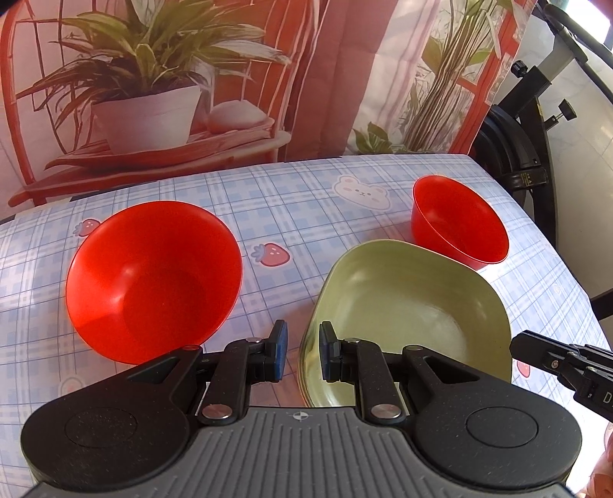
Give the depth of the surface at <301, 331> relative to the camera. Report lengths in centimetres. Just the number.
20.1
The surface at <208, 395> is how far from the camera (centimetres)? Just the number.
6.5
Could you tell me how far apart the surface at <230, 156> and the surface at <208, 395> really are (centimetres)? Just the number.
39.9
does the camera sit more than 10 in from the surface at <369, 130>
yes
